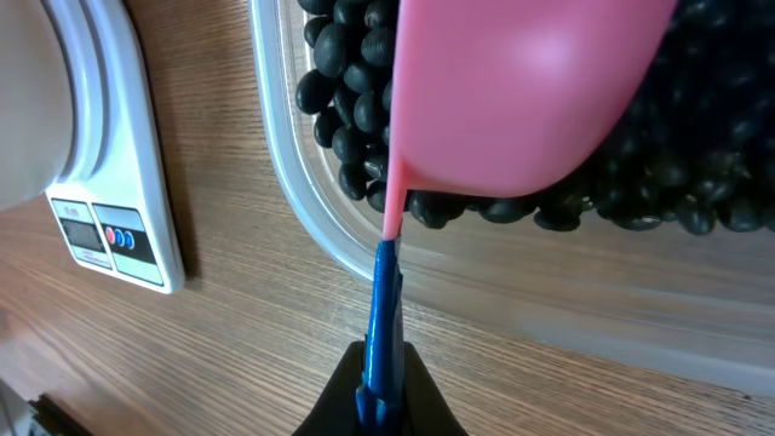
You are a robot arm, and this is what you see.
Is the scale at 105,195 at a distance of less than 100 millimeters from the tips of the gripper fingers? no
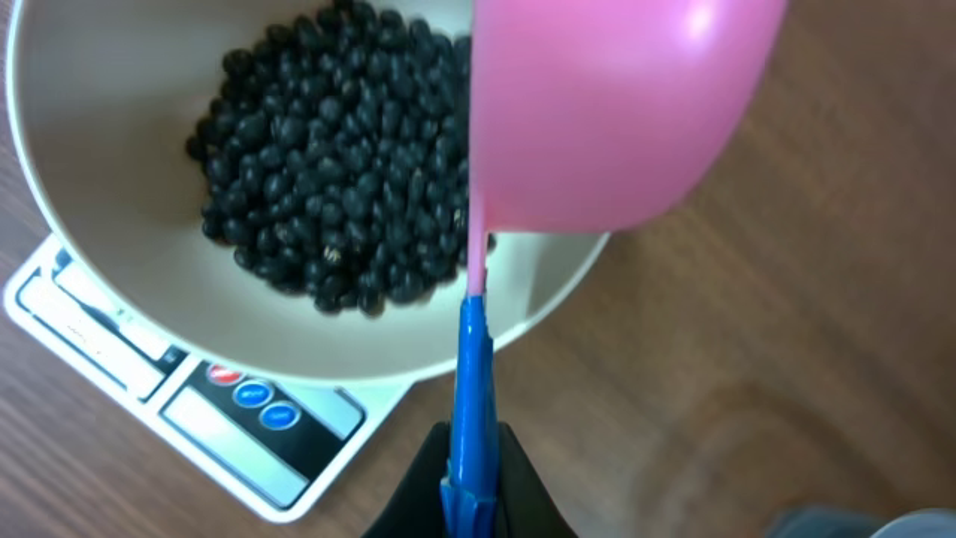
Is the bowl at 114,73 at a distance of less than 200 millimeters from the tips of the gripper fingers? yes
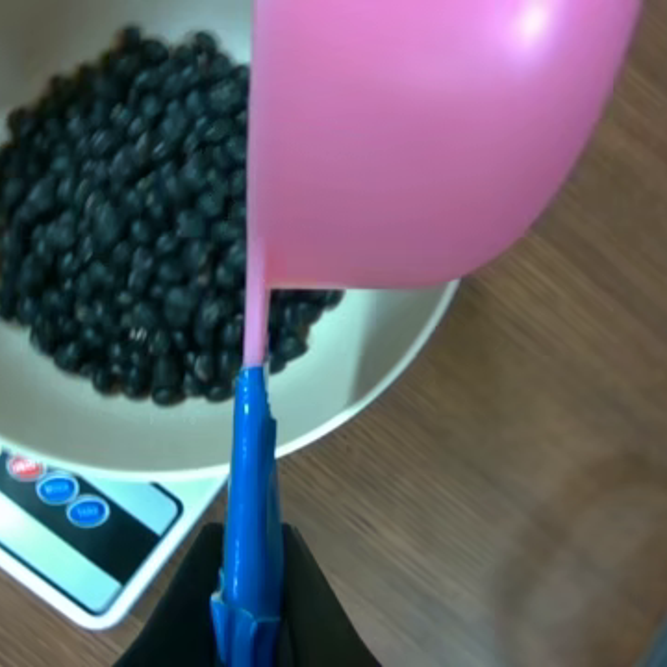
Is the scoop at 428,100 at a distance of less than 40 millimeters from the tips of the gripper fingers? no
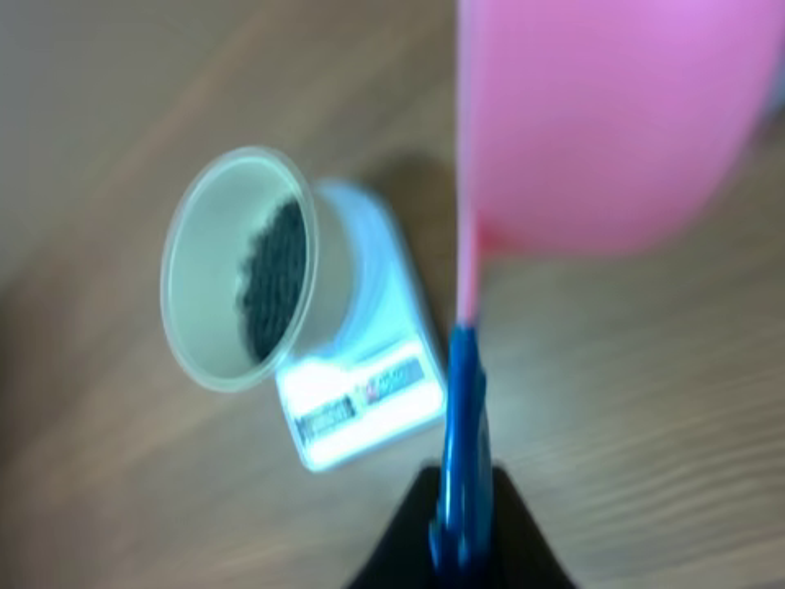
Is the pink scoop at 614,87 at a distance of less than 120 millimeters from the tips of the gripper fingers? yes
